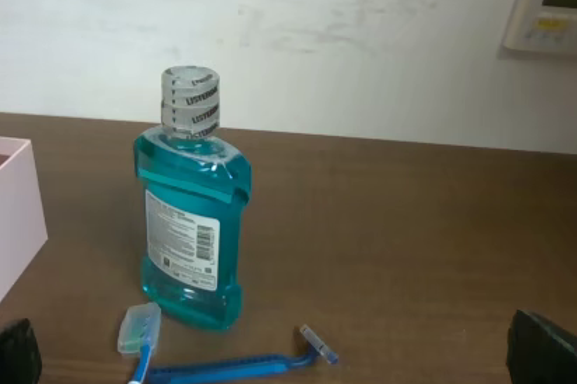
Must the end effector translate rightward to align with the blue razor at pixel (181, 376)? Yes or no? -> No
How far away is the toothbrush at pixel (140, 327) from the hand's fingertips? Use cm. Just the number. -> 23.0
From the tips of the fingers, how far is it to the mouthwash at pixel (193, 170)? Use cm. Just the number. -> 16.7
Quick check: fingertips to the blue razor at pixel (181, 376), along the approach axis, how far? Use cm. Just the number. -> 12.5
